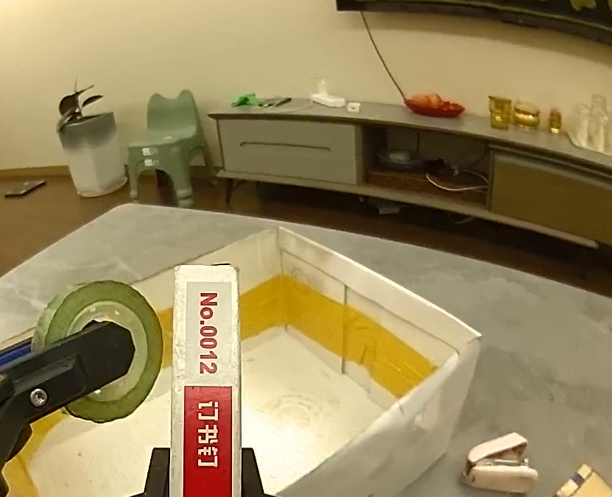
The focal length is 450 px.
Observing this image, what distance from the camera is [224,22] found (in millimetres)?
1966

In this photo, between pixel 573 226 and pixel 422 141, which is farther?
pixel 422 141

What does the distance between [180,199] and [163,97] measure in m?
0.55

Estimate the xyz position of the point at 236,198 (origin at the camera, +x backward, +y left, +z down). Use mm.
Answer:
(-2139, 320, -240)

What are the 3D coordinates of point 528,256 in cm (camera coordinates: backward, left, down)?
(-155.9, -83.6, -1.0)

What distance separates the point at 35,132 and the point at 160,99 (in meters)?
1.41

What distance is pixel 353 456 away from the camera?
213 millimetres

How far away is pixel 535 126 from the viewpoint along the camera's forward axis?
62.16 inches

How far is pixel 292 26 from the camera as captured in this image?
6.111 feet

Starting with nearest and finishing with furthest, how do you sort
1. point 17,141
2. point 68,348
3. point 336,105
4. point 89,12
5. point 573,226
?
point 68,348 < point 573,226 < point 336,105 < point 89,12 < point 17,141

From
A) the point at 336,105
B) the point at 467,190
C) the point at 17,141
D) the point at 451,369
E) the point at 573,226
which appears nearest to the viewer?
the point at 451,369

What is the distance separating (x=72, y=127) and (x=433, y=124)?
179.7 centimetres

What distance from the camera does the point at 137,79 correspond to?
229.9 cm

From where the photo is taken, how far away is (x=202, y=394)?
8.3cm

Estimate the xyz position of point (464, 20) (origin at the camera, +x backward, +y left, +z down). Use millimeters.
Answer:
(-1559, -662, -910)

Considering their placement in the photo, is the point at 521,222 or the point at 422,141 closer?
the point at 521,222

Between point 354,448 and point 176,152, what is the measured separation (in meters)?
1.97

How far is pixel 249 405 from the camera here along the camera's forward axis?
0.38 metres

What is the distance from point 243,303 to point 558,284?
441 mm

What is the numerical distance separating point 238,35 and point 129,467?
2051 mm

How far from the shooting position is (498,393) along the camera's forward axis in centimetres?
39.3

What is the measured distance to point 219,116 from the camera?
6.045ft

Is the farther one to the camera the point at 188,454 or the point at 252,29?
the point at 252,29
